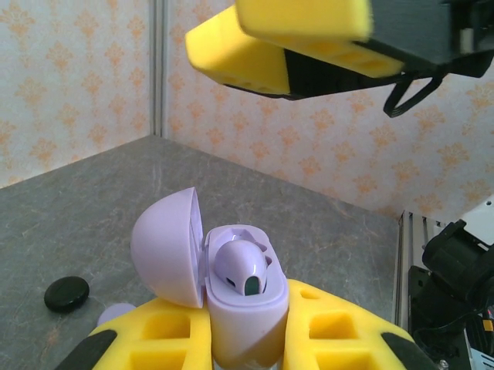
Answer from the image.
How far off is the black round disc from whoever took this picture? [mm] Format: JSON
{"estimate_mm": 372}
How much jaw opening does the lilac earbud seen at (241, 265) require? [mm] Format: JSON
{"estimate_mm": 13}
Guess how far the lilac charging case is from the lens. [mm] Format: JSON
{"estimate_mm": 64}
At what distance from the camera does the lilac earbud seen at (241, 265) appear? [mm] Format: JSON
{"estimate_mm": 68}
